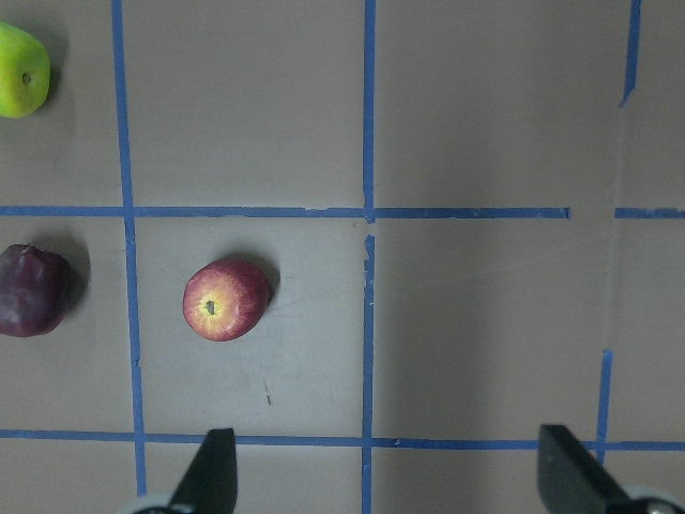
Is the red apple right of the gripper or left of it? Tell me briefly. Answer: The lateral correction needed for the red apple is to the left.
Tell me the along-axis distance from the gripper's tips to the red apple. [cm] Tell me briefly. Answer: To be level with the red apple, the gripper must still advance 27.4 centimeters.
